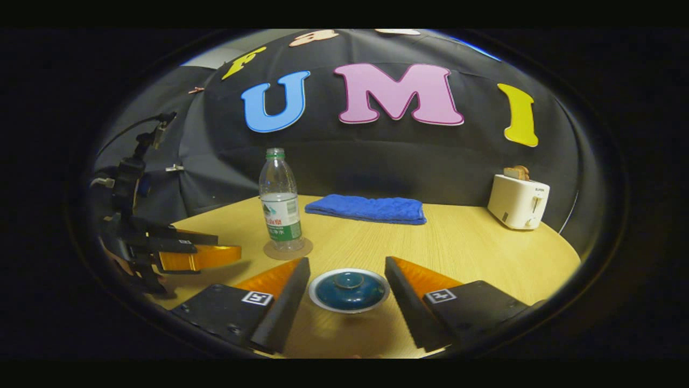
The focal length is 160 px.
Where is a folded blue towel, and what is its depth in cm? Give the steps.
Position in the image: (369, 209)
Endpoints: (307, 204), (423, 212)
Apparent size = √((423 - 307)² + (212 - 204)²) = 116 px
Actual size ≈ 32.8 cm
Depth = focal length × actual size / apparent size = 160 × 32.8 / 116 = 45.2 cm
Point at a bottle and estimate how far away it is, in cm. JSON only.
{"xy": [280, 202], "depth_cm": 22.7}
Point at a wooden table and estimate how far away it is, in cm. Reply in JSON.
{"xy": [473, 248], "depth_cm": 24.3}
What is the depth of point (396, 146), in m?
0.446
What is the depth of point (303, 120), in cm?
46.8
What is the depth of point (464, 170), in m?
0.411
